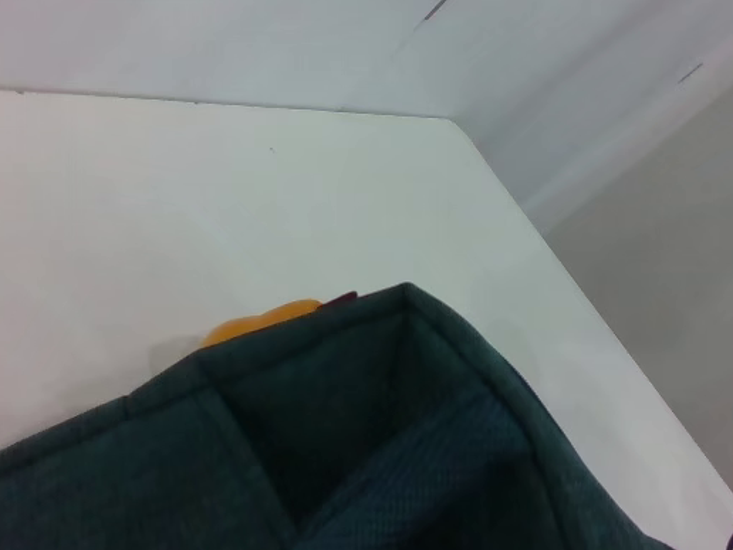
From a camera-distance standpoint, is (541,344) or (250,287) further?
(541,344)

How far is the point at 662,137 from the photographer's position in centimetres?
153.7

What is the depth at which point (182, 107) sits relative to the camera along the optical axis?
0.563 meters

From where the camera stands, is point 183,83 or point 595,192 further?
point 595,192

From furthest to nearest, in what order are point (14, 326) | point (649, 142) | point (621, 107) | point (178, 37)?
1. point (649, 142)
2. point (621, 107)
3. point (178, 37)
4. point (14, 326)

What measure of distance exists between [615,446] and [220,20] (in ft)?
1.473

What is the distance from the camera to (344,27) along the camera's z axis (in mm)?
598

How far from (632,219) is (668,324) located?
19.9 centimetres

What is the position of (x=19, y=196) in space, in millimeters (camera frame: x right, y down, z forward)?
(-169, -38, 422)

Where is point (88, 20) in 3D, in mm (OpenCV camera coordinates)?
(-143, -132, 448)

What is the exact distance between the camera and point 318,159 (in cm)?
64.7

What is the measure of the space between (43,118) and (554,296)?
1.621 feet

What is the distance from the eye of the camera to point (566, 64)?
3.034ft

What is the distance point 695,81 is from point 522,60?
1.982 ft

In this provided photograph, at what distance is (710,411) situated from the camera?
1.519 m

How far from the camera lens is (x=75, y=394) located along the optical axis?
37.7 cm

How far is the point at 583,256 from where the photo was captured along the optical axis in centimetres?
163.0
